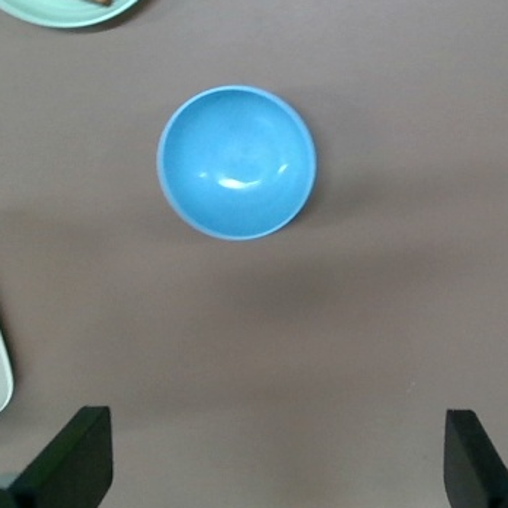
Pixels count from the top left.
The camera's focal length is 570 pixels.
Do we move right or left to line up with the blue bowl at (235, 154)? left
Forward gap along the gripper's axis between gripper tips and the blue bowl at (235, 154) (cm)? 37 cm
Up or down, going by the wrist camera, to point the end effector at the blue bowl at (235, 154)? up
